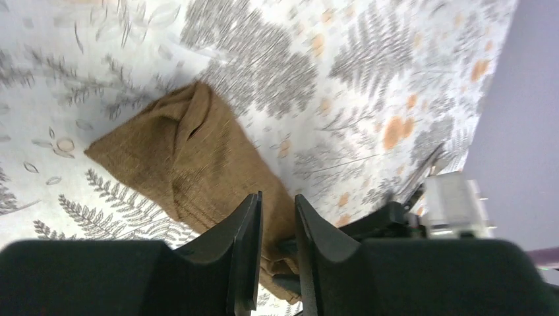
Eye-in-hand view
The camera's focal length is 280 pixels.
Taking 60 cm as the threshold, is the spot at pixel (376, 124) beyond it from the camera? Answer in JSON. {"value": false}
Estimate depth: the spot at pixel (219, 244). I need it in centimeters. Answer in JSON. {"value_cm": 7.9}
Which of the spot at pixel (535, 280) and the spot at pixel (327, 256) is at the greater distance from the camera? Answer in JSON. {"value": "spot at pixel (327, 256)"}
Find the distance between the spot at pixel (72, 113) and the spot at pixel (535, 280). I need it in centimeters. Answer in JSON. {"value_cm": 19.0}
